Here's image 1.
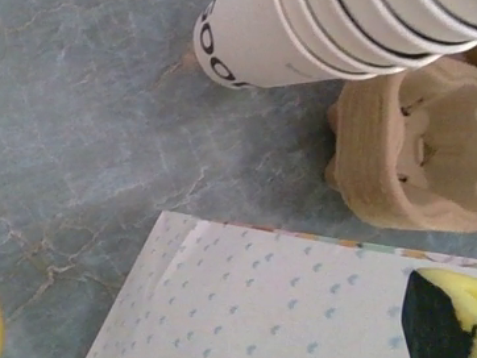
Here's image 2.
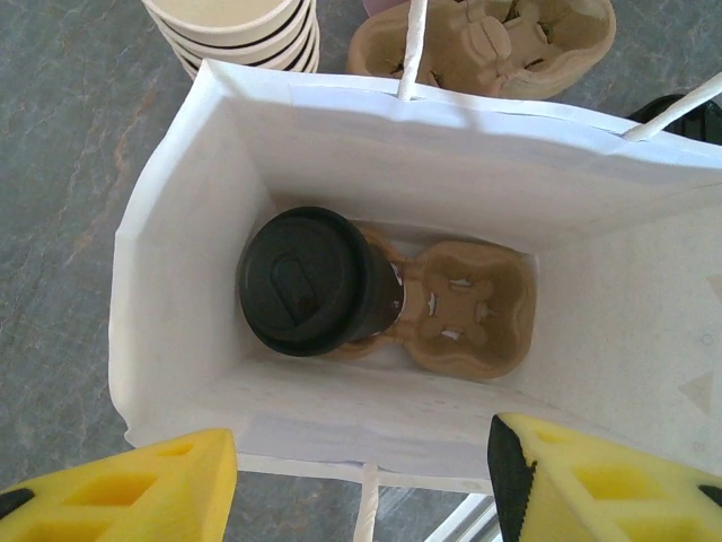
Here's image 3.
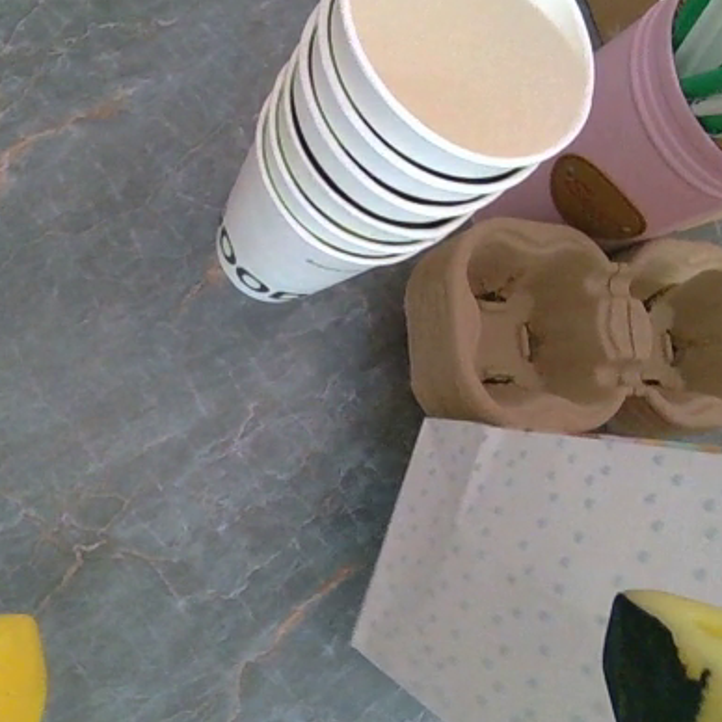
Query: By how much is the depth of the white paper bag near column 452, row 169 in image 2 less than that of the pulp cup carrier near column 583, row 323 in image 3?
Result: 0.179 m.
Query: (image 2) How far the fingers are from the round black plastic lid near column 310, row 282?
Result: 0.161 m.
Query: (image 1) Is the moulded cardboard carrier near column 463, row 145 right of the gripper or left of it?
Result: Right.
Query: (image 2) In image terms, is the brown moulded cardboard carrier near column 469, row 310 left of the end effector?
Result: No.
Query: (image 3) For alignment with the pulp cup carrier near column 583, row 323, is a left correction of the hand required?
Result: No.
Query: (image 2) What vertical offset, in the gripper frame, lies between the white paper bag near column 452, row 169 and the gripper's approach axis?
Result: Up: 0.027 m.
